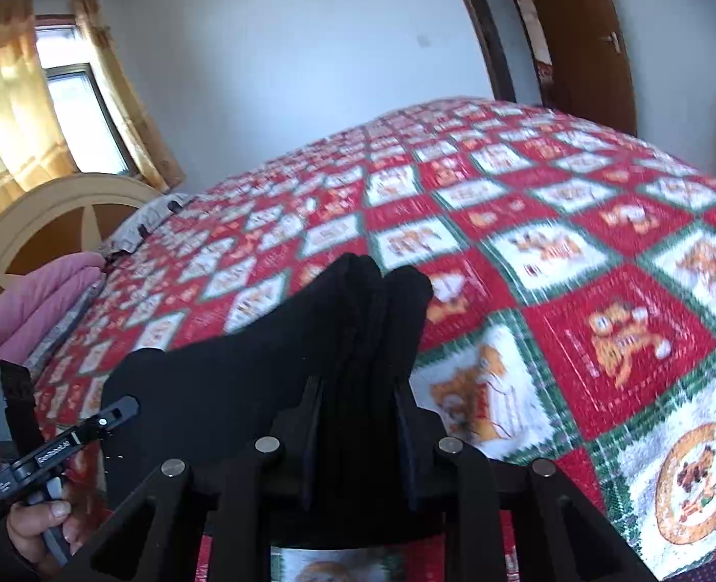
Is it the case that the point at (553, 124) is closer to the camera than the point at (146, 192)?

yes

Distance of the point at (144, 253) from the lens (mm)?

850

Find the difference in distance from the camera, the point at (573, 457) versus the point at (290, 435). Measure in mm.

21

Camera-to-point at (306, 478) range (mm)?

66

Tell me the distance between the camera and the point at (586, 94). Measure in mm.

1640

